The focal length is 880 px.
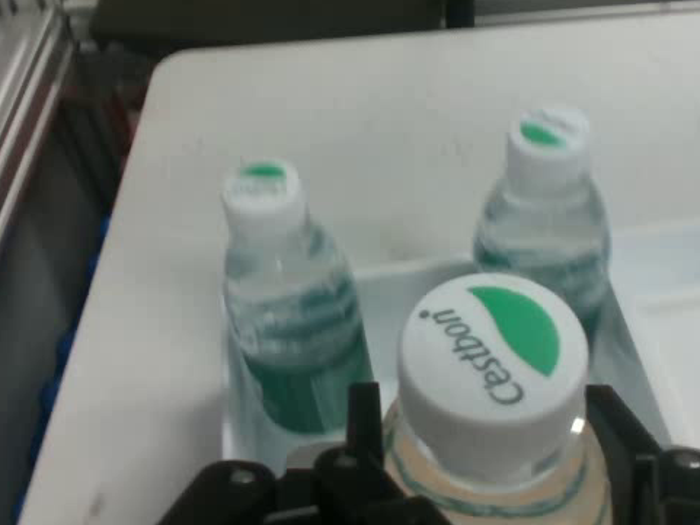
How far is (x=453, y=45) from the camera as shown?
70.6 centimetres

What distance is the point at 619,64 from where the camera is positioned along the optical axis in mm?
664

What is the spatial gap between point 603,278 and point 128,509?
0.908 ft

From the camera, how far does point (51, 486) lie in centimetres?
49.2

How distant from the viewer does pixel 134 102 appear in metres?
1.094

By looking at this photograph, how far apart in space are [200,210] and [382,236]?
135 mm

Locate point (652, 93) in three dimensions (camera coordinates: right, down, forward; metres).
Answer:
(0.216, -0.121, 0.637)

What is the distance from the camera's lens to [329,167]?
0.632 m

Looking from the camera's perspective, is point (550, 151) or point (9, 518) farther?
point (9, 518)

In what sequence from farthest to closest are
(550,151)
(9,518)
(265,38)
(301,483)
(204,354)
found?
(9,518) → (265,38) → (204,354) → (550,151) → (301,483)

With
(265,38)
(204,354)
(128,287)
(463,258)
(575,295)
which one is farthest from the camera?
(265,38)

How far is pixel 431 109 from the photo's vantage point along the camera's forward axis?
0.658m

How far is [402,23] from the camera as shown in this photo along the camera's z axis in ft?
2.458

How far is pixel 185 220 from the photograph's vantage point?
2.028ft

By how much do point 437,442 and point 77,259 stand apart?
97.7cm

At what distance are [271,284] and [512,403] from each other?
237mm

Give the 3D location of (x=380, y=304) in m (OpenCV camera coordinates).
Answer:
(0.016, 0.023, 0.471)

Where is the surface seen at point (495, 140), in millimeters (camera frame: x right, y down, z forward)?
(103, -87, 627)

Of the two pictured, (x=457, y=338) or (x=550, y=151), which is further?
(x=550, y=151)

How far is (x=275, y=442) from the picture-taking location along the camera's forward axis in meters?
0.474

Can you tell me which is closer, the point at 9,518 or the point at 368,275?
the point at 368,275

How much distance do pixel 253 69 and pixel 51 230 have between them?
400mm

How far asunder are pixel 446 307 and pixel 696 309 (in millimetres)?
293
